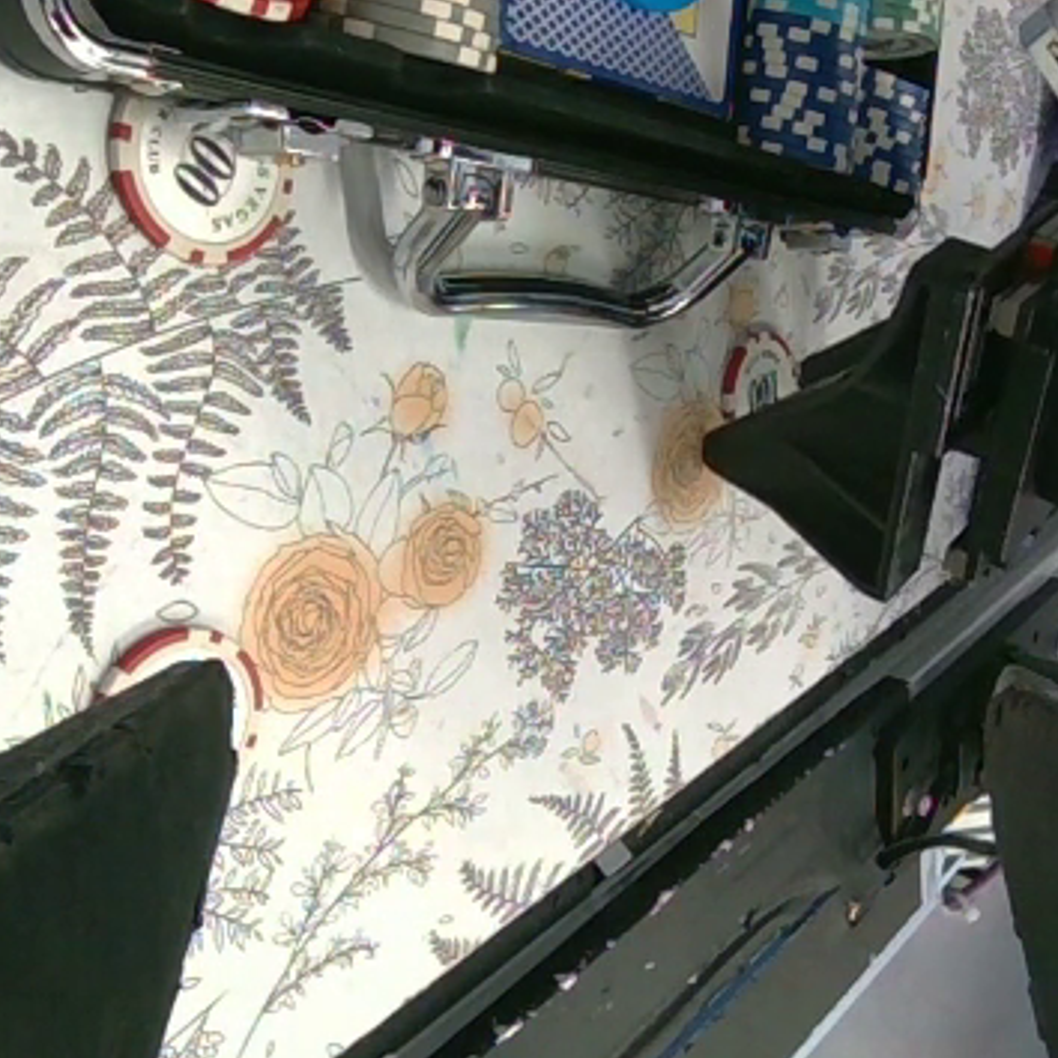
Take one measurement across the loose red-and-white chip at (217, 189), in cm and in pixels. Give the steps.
Real size ~ 3.7 cm
Edge pixels: (110, 171), (287, 201)
Apparent size = sqrt((287 - 110)**2 + (201 - 171)**2) = 180 px
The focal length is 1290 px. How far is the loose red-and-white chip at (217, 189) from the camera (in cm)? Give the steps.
Depth = focal length * real size / apparent size = 1290 * 3.7 / 180 = 26.5 cm
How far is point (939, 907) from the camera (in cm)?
61.4
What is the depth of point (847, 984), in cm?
54.5
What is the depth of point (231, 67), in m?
0.215
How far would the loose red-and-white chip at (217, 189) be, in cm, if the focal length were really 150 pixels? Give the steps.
Depth = focal length * real size / apparent size = 150 * 3.7 / 180 = 3.1 cm
